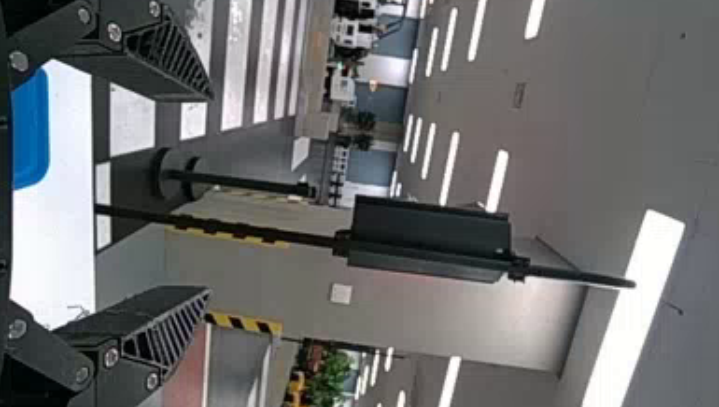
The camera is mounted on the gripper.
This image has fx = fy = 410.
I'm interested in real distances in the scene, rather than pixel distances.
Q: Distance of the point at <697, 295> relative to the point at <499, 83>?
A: 3.65 m
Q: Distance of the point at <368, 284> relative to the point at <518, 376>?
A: 1.68 m
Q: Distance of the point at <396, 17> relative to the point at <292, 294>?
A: 11.40 m
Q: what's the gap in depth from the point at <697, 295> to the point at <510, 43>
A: 2.95 m
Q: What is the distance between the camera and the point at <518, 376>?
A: 3.32 m
